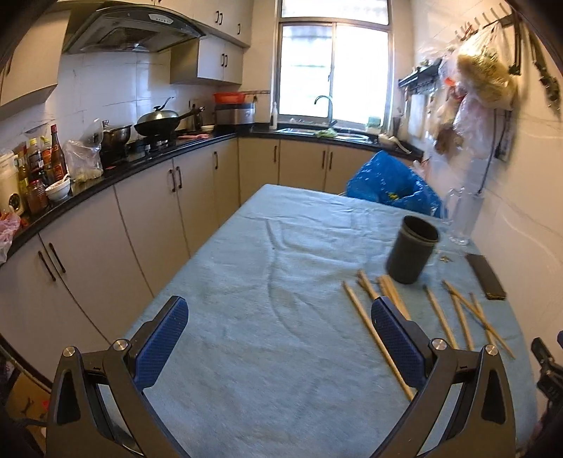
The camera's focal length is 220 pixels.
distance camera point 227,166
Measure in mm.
The camera is 1565 mm from point 227,166.
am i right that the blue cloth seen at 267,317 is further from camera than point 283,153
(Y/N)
N
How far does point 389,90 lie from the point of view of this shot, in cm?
It's 150.8 cm away.
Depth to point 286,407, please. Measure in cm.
Looks like 17.4 cm.
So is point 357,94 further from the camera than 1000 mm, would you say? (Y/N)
Y
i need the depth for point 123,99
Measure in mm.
It's about 923 mm away.
